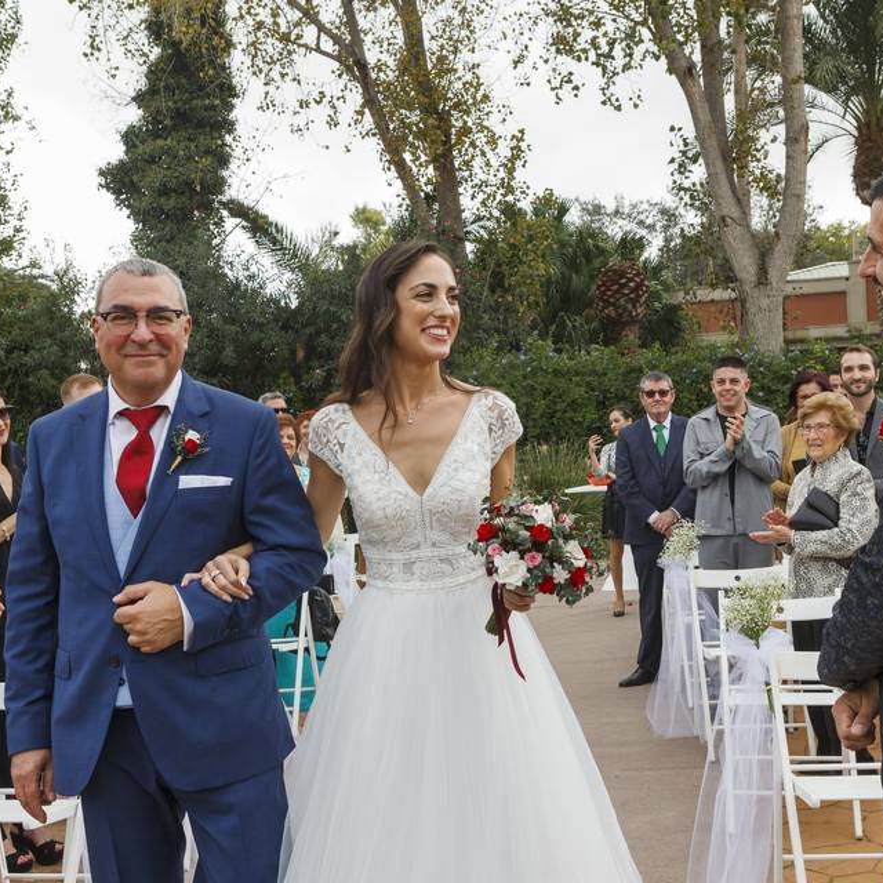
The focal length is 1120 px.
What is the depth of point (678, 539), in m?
7.438
